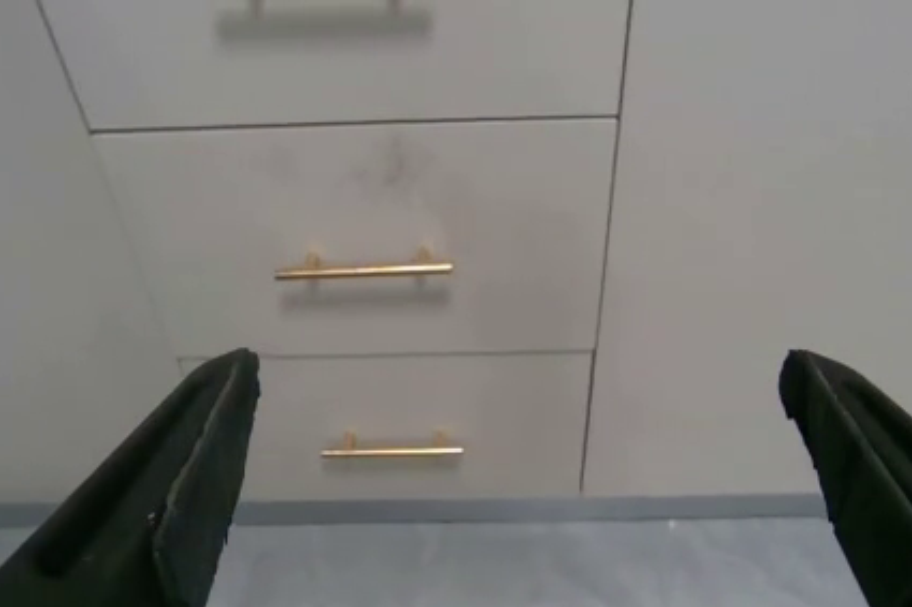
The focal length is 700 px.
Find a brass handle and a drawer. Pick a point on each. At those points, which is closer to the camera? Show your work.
Brass handle: at (387, 451), depth ≈ 78.5 cm
Drawer: at (241, 200), depth ≈ 58.4 cm
Compare the depths: 58.4 < 78.5
Closer to the camera: drawer
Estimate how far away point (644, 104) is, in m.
0.53
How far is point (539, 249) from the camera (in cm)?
61.7
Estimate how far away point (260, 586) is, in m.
0.82
